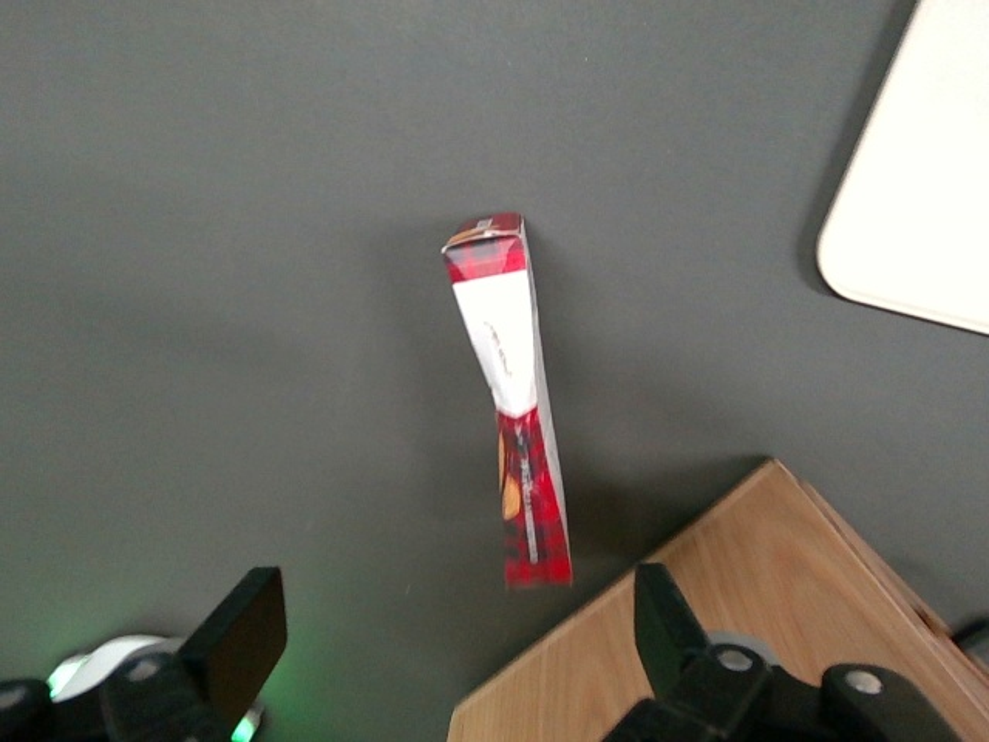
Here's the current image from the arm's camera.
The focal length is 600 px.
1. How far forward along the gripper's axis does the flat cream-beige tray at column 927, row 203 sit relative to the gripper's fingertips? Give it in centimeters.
22.2 cm
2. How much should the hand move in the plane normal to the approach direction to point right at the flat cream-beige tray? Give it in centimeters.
right by 27.5 cm; up by 12.4 cm
